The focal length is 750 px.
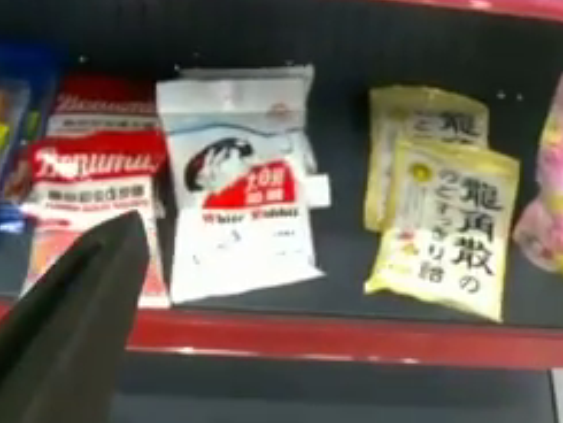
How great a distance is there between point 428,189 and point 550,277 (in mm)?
153

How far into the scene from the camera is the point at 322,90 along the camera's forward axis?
2.800ft

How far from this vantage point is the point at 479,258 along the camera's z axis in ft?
2.366

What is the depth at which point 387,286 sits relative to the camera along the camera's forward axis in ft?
2.307

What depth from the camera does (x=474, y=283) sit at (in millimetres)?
709

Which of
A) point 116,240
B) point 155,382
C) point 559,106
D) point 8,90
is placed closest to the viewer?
point 116,240

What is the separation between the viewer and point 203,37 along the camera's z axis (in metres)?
0.831

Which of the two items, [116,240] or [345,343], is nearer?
[116,240]

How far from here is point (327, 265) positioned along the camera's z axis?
2.402 feet

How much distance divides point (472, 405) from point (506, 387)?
0.206 feet

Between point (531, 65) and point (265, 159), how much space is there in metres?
0.325

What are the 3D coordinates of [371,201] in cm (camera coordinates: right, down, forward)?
(9.2, -0.8, 76.9)

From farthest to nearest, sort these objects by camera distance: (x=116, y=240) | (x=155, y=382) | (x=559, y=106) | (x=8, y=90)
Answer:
1. (x=155, y=382)
2. (x=8, y=90)
3. (x=559, y=106)
4. (x=116, y=240)

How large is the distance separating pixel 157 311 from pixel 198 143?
167mm

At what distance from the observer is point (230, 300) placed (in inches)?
27.94

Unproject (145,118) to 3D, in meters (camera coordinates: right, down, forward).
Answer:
(-0.136, -0.092, 0.804)

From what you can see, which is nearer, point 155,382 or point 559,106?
point 559,106

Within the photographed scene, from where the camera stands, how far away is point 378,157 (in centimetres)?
79.3

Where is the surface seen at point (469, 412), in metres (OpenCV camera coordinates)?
(0.274, 0.296, 1.055)

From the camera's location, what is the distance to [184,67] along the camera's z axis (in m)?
0.862

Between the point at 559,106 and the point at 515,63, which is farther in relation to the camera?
the point at 515,63

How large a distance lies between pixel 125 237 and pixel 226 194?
61.1cm

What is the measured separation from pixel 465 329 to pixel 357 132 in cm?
25.1
